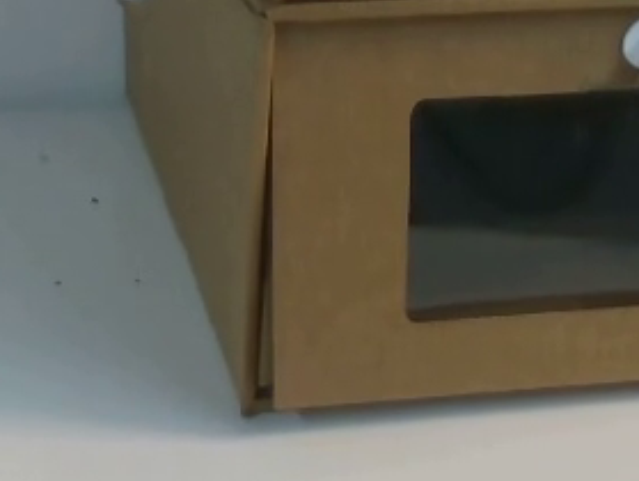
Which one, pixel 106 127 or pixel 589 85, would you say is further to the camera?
pixel 106 127

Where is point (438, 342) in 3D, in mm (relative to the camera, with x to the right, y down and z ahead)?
(40, 34, 468)

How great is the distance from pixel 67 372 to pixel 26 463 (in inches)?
2.35

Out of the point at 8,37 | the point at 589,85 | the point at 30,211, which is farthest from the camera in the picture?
the point at 8,37

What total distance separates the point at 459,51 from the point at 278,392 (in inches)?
4.97

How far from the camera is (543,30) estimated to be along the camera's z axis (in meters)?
0.428

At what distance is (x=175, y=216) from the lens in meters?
0.594

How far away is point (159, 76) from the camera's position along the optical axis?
611 millimetres

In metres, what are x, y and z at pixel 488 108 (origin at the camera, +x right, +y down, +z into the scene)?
(0.052, -0.041, 0.439)

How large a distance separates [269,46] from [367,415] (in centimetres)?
13.6

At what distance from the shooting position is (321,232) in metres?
0.441

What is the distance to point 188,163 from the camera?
55.1 centimetres

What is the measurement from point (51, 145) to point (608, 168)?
1.065 feet

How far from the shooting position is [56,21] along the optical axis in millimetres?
716

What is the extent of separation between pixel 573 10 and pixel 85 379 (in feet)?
0.674

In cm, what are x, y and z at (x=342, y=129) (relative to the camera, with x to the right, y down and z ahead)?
(0.7, -3.4, 42.8)

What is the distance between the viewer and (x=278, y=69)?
41.7 centimetres

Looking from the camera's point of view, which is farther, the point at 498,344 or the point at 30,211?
the point at 30,211

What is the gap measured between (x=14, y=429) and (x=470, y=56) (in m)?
0.190

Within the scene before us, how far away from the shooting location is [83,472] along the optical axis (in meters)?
0.432

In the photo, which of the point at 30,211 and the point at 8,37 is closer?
the point at 30,211

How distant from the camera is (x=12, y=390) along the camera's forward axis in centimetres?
47.5

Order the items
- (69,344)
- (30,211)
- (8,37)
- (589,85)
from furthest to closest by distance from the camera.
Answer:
(8,37) → (30,211) → (69,344) → (589,85)
